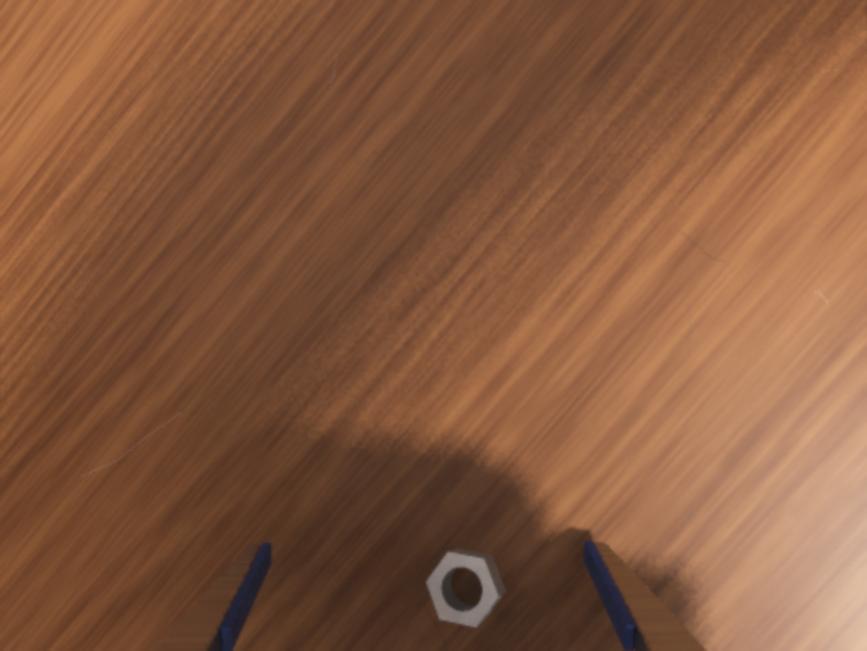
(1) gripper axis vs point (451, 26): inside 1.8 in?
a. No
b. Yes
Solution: a. No
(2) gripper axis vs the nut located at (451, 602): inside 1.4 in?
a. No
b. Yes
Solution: b. Yes
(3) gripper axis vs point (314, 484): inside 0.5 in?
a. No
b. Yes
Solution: a. No
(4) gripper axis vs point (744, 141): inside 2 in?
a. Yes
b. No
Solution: b. No
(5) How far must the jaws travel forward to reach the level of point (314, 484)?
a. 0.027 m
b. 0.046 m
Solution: a. 0.027 m
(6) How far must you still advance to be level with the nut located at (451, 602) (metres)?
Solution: 0.006 m
